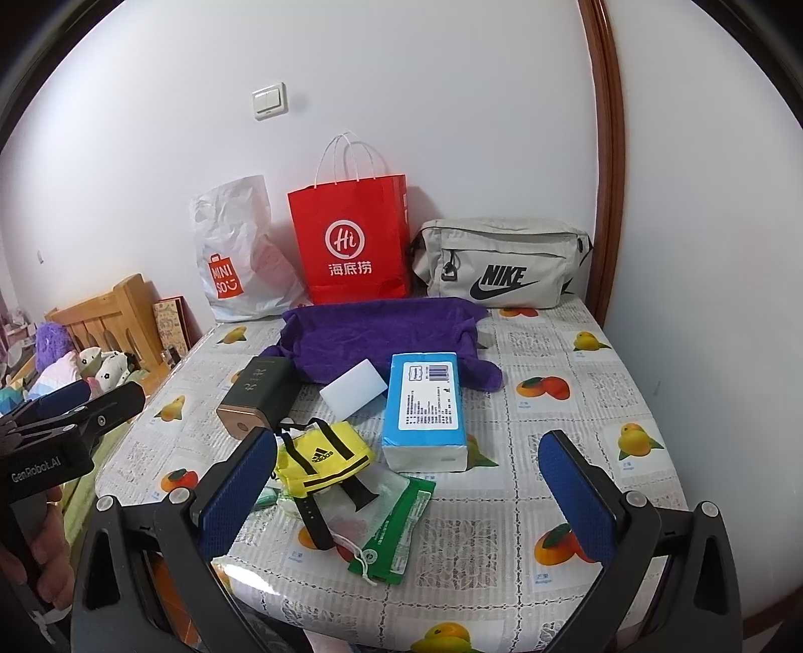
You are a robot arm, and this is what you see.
If the only one of the white sponge and the green packet at (x=397, y=528) left unmoved is the one nearest the lens, is the white sponge left unmoved?
Answer:
No.
If a grayscale depth render shows close things white and distant things black, which would be blacker, the green packet at (x=397, y=528) or the white sponge?
Answer:
The white sponge.
